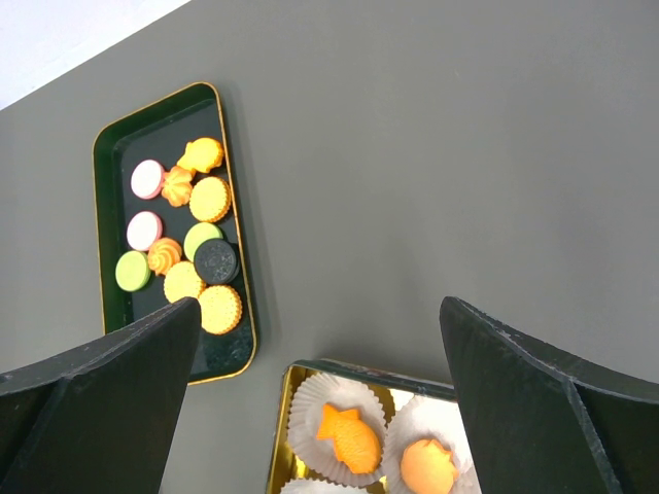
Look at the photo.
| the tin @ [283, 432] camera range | 12.9 in |
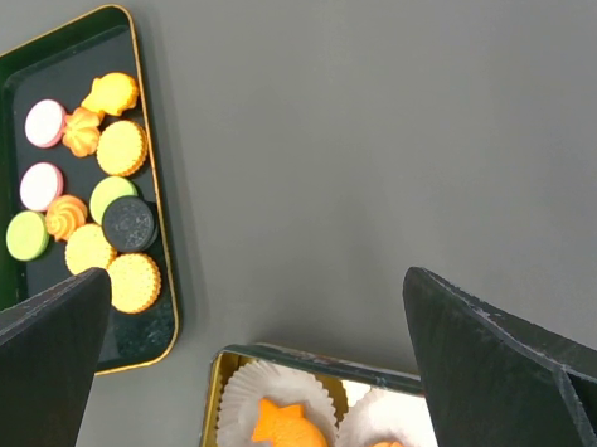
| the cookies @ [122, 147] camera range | 15.9 in |
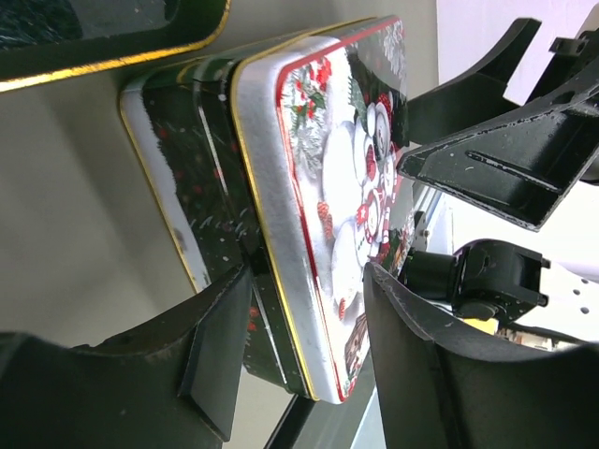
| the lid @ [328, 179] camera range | 5.7 in |
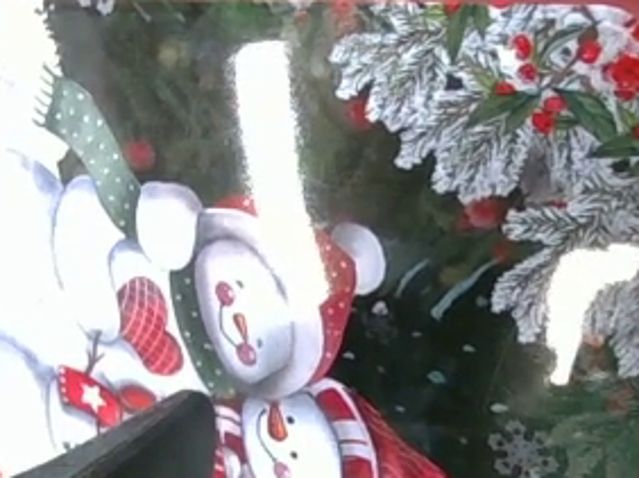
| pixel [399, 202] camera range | 4.9 in |
